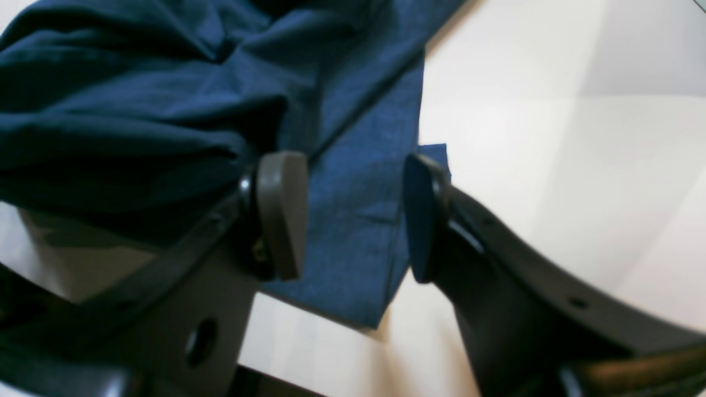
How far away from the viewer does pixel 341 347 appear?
199mm

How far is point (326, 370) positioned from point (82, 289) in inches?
6.48

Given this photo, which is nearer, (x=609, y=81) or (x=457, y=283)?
(x=457, y=283)

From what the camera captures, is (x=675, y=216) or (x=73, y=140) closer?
(x=73, y=140)

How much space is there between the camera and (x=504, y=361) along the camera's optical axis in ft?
0.214

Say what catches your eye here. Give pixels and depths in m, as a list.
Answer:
- t-shirt [353, 182]: 0.213 m

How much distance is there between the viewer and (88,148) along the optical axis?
0.155 metres

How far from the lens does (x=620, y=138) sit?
238mm

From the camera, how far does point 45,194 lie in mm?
165

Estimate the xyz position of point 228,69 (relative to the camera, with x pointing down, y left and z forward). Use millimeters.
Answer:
(-80, 78, 187)

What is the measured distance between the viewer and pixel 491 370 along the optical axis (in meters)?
0.070

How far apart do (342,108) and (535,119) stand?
0.150 m

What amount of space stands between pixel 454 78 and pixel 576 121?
10.3 cm

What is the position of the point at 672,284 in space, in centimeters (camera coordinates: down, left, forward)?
(6.5, -24.3, 22.7)

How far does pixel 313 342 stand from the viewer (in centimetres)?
19.8

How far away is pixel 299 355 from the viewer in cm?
19.6

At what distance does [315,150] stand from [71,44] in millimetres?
152

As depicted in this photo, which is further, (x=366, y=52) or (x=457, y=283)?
(x=366, y=52)
